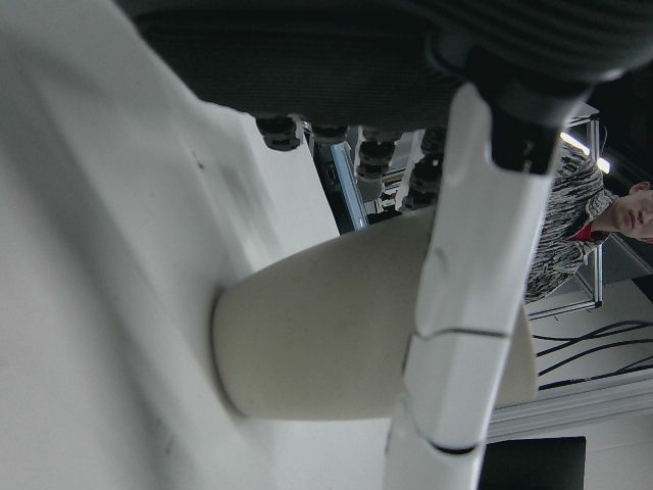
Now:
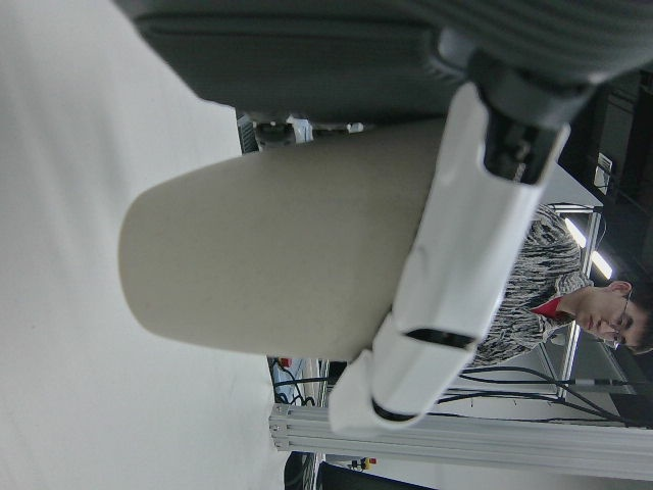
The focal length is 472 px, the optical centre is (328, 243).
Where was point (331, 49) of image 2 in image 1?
on the gripper
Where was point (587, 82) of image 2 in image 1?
on the gripper
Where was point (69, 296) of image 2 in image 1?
[327, 442]
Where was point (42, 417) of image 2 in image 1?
out of view
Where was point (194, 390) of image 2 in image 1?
[377, 451]
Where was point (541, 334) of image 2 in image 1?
[581, 257]
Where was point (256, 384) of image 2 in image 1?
hidden
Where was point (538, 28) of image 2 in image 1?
on the gripper
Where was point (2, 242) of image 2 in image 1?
[300, 435]
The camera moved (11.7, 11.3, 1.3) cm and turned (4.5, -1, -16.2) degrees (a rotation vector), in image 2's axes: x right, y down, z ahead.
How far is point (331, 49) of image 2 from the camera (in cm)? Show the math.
In image 1: it moves with the camera, so can't triangulate
Estimated depth ≈ 8.2 cm
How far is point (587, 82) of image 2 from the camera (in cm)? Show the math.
In image 1: it moves with the camera, so can't triangulate
Estimated depth ≈ 6.8 cm
